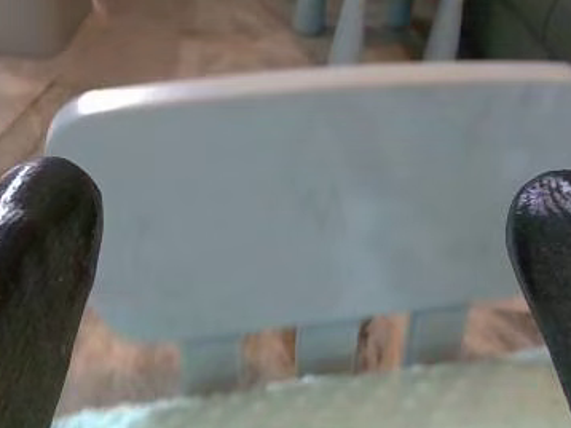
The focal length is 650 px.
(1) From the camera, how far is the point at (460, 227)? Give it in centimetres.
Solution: 46.2 centimetres
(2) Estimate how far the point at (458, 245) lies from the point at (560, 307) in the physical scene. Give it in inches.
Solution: 15.4 inches
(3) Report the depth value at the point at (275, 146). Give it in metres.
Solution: 0.397 metres
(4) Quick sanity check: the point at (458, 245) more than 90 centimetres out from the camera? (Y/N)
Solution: N
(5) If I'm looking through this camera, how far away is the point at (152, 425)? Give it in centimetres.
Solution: 44.5 centimetres
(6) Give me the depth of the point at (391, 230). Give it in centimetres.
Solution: 45.2 centimetres
